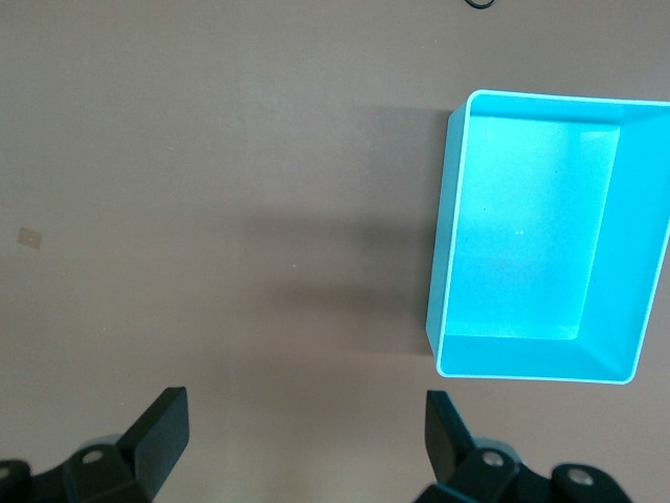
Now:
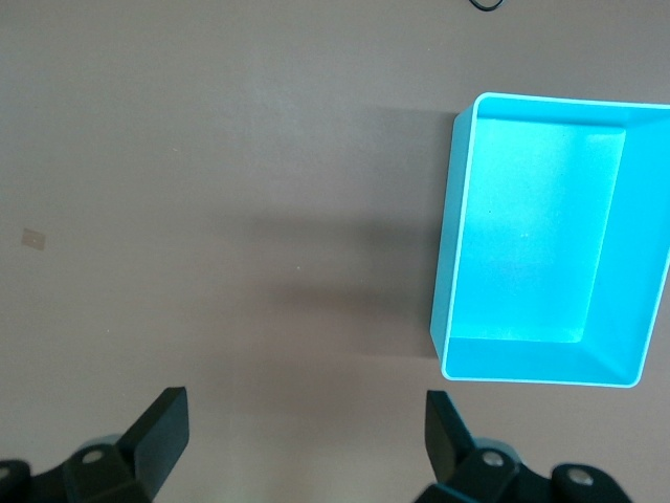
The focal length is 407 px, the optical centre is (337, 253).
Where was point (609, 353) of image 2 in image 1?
[604, 350]
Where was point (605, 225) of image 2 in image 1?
[600, 223]
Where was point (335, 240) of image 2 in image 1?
[330, 238]
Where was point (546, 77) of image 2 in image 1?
[541, 74]
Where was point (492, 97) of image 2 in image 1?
[485, 95]
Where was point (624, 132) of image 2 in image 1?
[618, 129]
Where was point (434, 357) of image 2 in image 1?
[430, 355]
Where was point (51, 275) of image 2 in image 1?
[48, 273]
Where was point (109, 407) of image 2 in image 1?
[106, 405]
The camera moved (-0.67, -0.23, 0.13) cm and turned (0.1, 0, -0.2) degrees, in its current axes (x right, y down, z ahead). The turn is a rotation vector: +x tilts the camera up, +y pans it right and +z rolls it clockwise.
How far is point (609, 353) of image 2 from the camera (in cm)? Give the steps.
Same point in image 1: (604, 350)
Lens distortion: small
Corrected for the turn = (604, 350) rotated by (-0.1, 0, 0.2) degrees = (604, 352)
Disparity in x = 604 − 609 = -5 px, too small to triangulate
Depth ≈ 51.5 cm
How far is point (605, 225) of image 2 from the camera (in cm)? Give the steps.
Same point in image 1: (600, 223)
Lens distortion: small
Corrected for the turn = (600, 223) rotated by (-0.1, 0, 0.2) degrees = (600, 225)
Disparity in x = 600 − 605 = -5 px, too small to triangulate
Depth ≈ 53.8 cm
